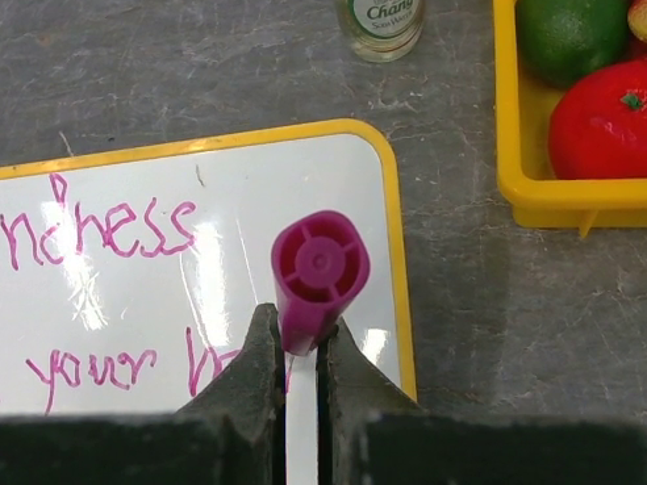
(1) Tell me the distance from the viewpoint to pixel (329, 280). Give it in millimetres. Roughly is fine.
Solution: About 70 millimeters
(2) How far does the camera sit from pixel (588, 320) in millimetres? Roughly is fine.
Solution: About 290 millimeters
(3) what is distance between pixel (229, 83) and pixel (345, 17)
Give it in millimetres. Roughly is fine.
Solution: About 115 millimeters
(4) Tell me which of pixel (641, 268) and pixel (229, 83) is more distant from the lens.
Solution: Pixel (229, 83)
(5) Where along the depth axis is pixel (345, 17), counting from the camera in millimetres? Roughly is fine.
Solution: About 374 millimeters
(6) Estimate the camera's range to pixel (555, 76). Give it in millimetres. Roughly is fine.
Solution: About 335 millimeters
